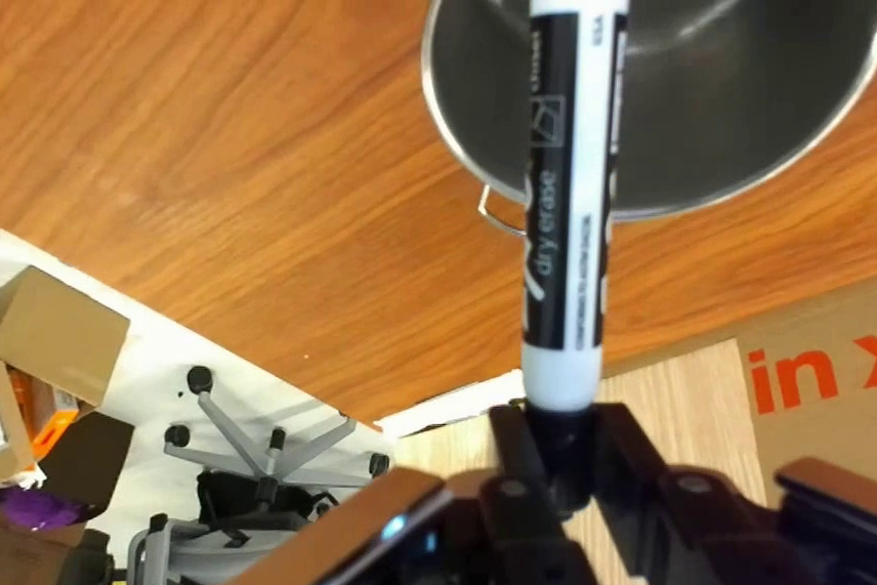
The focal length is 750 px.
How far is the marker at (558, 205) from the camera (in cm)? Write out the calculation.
Physical span ≈ 1.5 cm
Opposite edges: (528, 205), (610, 207)
Apparent span = sqrt((610 - 528)^2 + (207 - 205)^2) = 82 px
Distance from the camera = focal length * physical span / apparent span = 750 * 1.5 / 82 = 13.7 cm
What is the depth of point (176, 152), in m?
0.29
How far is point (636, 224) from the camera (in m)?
0.30
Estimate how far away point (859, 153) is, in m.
0.26
